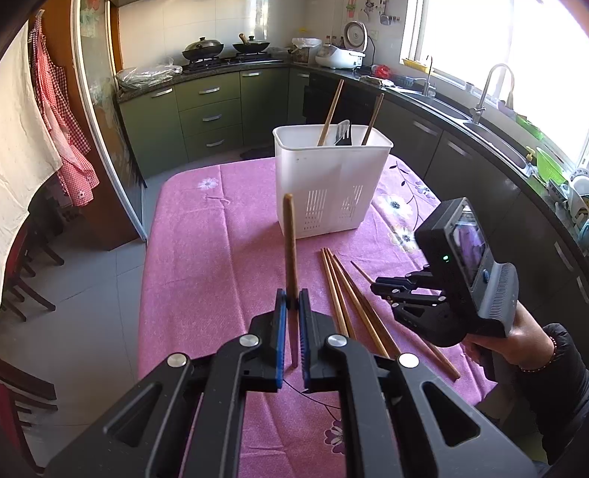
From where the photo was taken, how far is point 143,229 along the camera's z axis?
117.1 centimetres

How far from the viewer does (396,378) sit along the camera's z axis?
6.0cm

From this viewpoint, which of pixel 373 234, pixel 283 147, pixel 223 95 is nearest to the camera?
pixel 283 147

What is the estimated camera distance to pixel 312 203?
11.76 inches

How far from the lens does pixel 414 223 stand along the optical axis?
393mm

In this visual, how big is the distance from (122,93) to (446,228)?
5.948 feet

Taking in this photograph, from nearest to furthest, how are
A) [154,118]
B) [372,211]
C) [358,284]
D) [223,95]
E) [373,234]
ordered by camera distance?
[358,284] < [373,234] < [372,211] < [154,118] < [223,95]

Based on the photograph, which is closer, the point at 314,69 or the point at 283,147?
the point at 283,147

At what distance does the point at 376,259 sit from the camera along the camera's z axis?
0.336 metres

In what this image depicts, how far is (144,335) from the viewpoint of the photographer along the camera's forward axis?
0.765ft

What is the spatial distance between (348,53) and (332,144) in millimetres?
1418

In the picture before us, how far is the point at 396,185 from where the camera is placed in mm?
467

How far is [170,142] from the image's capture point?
142.1cm

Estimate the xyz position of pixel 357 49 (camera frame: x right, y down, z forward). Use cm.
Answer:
(45.5, -136.5, 118.1)

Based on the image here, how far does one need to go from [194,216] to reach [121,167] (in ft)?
3.731

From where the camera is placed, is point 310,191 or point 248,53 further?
point 248,53

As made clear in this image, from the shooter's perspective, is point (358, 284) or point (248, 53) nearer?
point (358, 284)

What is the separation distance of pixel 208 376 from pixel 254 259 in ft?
0.861

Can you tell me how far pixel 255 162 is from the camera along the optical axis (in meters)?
0.494

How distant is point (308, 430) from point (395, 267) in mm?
259

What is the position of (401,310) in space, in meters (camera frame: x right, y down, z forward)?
(0.108, 0.072, 0.206)

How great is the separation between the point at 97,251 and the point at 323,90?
183.3 cm

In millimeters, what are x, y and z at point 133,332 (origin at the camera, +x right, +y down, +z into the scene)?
(-792, 458, 854)
